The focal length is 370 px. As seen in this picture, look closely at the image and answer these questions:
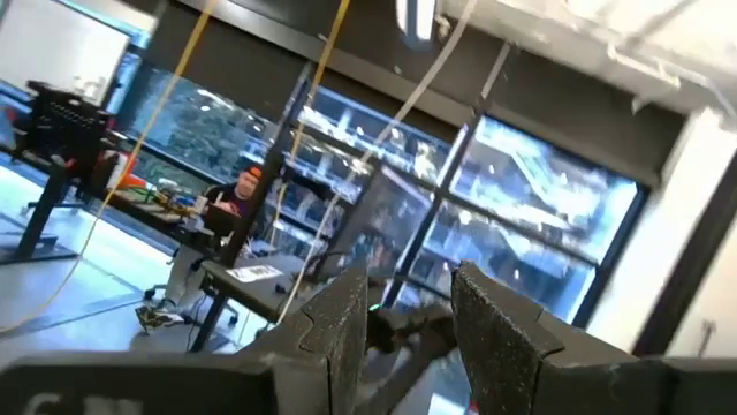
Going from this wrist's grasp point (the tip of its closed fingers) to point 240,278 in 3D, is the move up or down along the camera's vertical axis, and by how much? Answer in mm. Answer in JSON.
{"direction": "down", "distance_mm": 185}

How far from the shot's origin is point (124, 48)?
3144 millimetres

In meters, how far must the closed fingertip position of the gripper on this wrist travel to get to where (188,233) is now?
2.092

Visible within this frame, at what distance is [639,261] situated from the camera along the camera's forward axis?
9.713ft

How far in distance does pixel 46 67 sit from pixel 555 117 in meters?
4.428

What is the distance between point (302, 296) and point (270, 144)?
253.5cm

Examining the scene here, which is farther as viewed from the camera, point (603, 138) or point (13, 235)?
point (603, 138)

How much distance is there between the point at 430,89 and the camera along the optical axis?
3.359 metres

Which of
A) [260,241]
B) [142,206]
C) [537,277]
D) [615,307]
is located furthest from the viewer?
[537,277]

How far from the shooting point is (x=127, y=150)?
214.9cm

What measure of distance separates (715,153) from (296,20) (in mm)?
3652

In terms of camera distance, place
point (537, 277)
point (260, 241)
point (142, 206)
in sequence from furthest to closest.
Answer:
point (537, 277), point (260, 241), point (142, 206)

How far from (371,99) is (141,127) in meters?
2.243

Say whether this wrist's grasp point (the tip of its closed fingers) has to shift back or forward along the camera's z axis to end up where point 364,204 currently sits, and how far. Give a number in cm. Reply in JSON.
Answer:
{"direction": "forward", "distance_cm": 86.3}

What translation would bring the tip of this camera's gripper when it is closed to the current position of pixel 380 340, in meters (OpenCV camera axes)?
(0.002, 0.169, 0.432)

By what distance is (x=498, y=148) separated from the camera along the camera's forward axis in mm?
3381

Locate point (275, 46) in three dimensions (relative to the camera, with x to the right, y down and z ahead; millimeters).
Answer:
(-892, -1524, 3436)

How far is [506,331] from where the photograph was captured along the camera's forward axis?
2.75 inches

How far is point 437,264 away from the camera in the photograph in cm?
347.2

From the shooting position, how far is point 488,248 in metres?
3.412

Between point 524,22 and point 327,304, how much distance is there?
11.430 feet

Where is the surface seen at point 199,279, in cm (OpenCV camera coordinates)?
(-109.5, 43.4, 235.8)

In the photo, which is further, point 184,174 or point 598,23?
point 184,174

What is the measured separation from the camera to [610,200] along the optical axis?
3.262 m

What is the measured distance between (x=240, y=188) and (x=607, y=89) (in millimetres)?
3118

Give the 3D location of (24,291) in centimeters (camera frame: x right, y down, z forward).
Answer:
(-205.8, 47.2, 218.5)

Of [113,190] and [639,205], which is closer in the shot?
[113,190]
